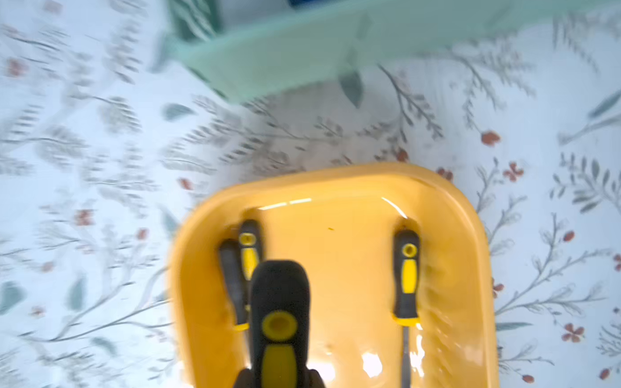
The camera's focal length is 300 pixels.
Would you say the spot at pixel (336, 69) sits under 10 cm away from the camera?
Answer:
no
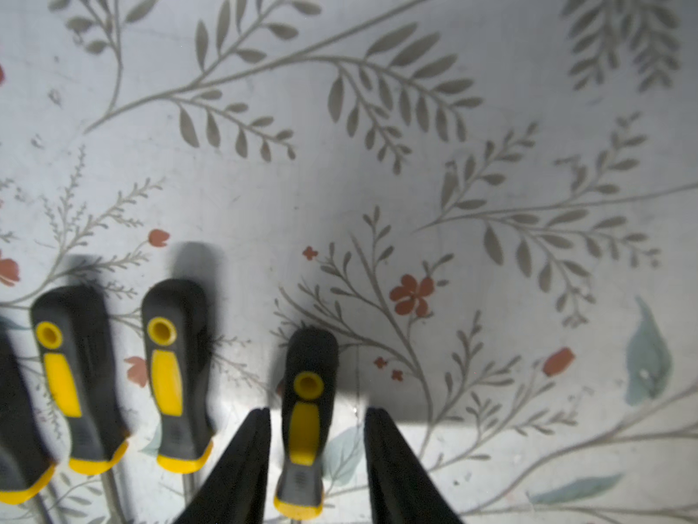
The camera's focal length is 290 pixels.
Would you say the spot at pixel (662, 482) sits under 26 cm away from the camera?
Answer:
yes
